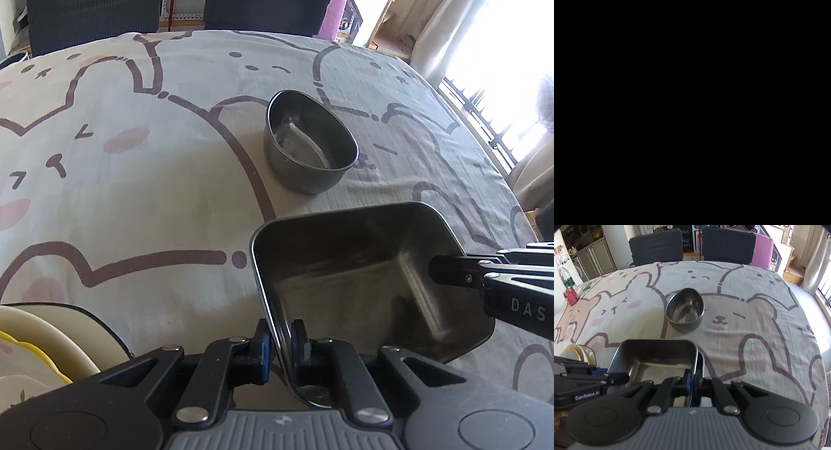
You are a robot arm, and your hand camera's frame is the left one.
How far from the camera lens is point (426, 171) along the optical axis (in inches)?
14.53

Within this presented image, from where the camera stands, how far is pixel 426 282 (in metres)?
0.20

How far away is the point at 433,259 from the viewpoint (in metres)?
0.19

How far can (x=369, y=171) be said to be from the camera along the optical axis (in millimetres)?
336

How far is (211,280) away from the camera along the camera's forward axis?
226 millimetres

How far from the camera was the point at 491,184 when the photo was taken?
413 mm

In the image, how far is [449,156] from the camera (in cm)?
41.1

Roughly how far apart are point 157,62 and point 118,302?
13.53 inches

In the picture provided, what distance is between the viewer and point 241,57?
1.371ft

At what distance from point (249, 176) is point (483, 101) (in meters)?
2.84

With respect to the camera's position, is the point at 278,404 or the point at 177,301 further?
the point at 177,301

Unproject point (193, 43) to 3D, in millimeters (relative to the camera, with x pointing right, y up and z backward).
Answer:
(-134, 296, -416)

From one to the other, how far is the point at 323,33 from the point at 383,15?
0.69 m

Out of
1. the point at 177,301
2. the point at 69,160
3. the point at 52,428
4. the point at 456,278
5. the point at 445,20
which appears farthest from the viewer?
the point at 445,20

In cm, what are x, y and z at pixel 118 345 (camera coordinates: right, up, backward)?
(-9.0, -6.5, -14.4)

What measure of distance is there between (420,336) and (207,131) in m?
0.28

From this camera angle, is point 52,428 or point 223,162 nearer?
point 52,428

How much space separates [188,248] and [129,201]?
73 mm

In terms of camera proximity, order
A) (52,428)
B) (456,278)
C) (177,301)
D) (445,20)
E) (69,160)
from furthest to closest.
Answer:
(445,20), (69,160), (177,301), (456,278), (52,428)

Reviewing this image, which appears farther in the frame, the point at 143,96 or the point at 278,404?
the point at 143,96

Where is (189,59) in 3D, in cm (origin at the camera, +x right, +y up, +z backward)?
(-12.7, 24.5, -38.7)

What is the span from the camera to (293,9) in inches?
32.27

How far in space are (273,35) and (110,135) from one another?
0.38 metres
